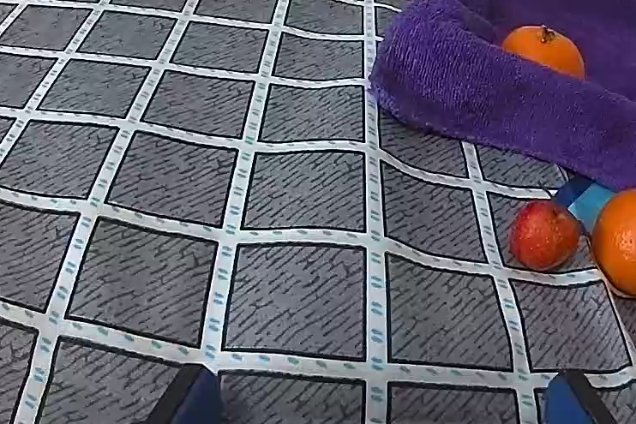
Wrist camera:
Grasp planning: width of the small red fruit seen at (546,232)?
roughly 2.2cm

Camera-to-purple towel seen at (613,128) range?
roughly 19.6cm

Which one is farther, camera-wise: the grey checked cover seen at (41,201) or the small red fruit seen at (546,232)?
the small red fruit

